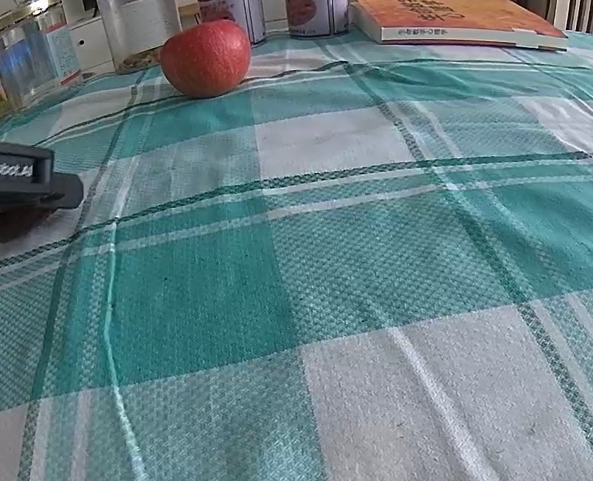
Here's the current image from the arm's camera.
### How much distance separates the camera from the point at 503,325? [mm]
137 mm

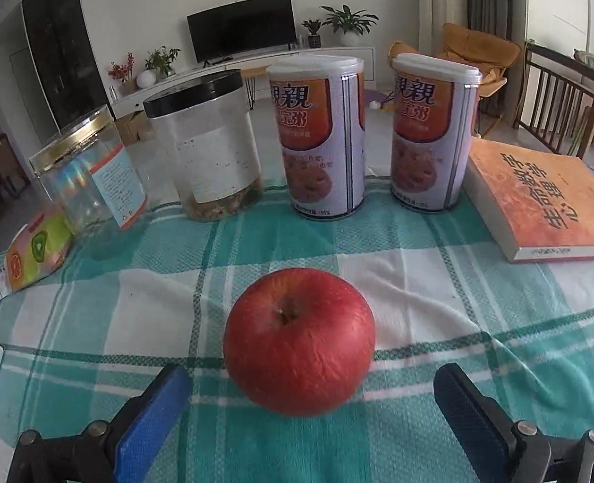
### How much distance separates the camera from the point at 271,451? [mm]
113 mm

